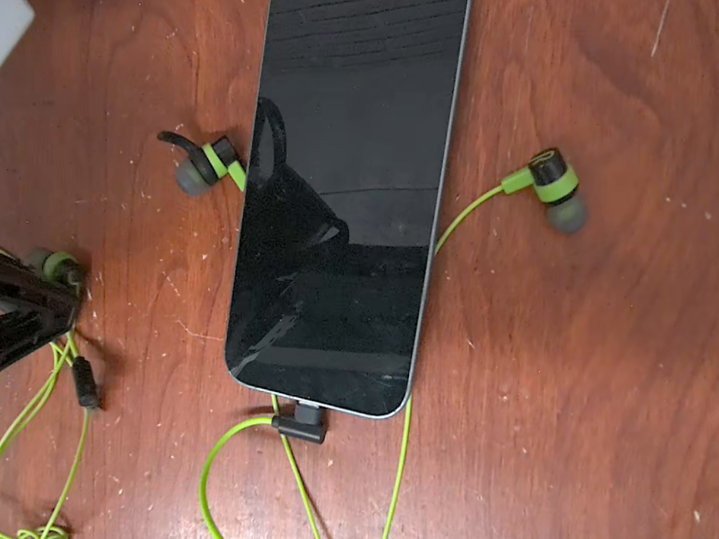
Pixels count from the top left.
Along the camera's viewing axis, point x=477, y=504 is 172 millimeters out.
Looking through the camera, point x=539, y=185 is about 163 millimeters away.
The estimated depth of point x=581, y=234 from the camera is 168 millimeters.
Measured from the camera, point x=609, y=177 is 166 millimeters away.
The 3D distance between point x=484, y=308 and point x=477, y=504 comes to 62 millimeters.
